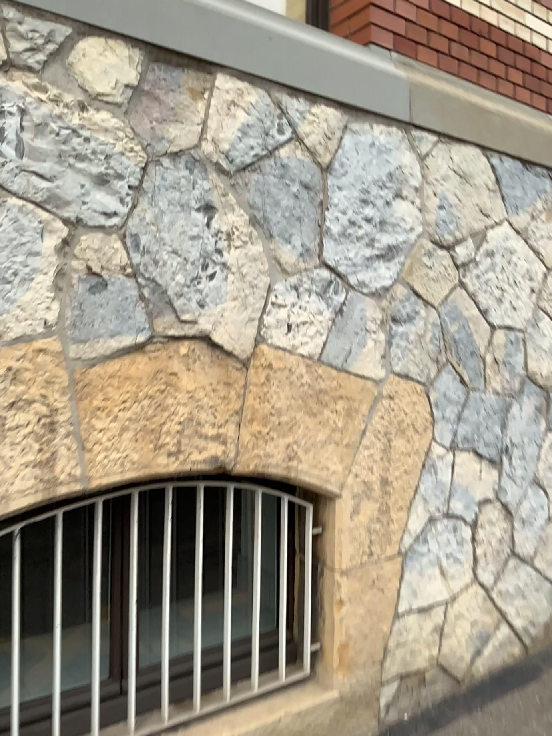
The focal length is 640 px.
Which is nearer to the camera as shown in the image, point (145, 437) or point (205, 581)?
point (145, 437)

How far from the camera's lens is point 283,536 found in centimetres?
212

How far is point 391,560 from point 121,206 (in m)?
1.53

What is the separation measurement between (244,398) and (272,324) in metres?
0.25

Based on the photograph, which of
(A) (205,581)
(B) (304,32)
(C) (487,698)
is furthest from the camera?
(C) (487,698)

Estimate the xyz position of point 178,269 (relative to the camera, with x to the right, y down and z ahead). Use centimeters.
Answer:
(-28, -28, 181)

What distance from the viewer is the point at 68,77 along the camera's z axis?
1616 millimetres

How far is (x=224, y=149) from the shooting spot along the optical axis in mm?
1884

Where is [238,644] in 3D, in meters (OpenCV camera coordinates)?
(-0.13, 0.94, 2.18)

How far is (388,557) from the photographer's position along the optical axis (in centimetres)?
231

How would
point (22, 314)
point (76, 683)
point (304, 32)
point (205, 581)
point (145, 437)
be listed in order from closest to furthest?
point (22, 314) → point (145, 437) → point (76, 683) → point (304, 32) → point (205, 581)

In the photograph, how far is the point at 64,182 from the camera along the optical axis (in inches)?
63.9

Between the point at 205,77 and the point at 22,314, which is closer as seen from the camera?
the point at 22,314

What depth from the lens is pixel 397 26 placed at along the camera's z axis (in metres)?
2.44

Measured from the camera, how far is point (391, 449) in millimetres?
2300

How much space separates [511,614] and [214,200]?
2.16 metres

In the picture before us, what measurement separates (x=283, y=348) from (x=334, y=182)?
0.59 metres

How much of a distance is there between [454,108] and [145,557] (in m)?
2.07

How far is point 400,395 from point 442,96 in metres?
1.18

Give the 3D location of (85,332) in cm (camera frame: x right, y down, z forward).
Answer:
(-49, -9, 166)

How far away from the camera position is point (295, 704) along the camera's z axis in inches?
83.8

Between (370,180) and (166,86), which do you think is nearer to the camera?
(166,86)

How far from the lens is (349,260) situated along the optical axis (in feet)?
7.10
